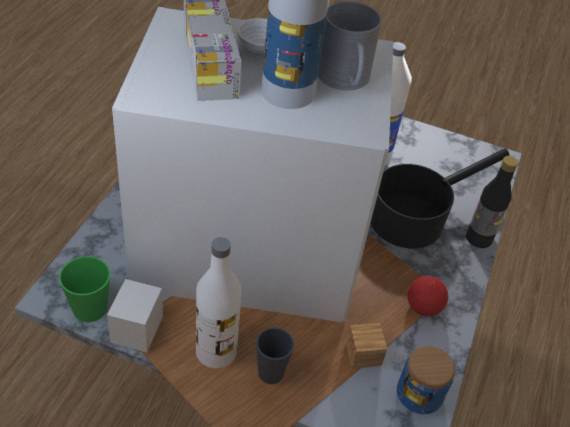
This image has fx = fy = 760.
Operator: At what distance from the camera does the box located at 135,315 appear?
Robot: 4 feet
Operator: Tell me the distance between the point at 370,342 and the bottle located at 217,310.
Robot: 1 foot
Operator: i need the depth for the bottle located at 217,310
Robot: 4 feet
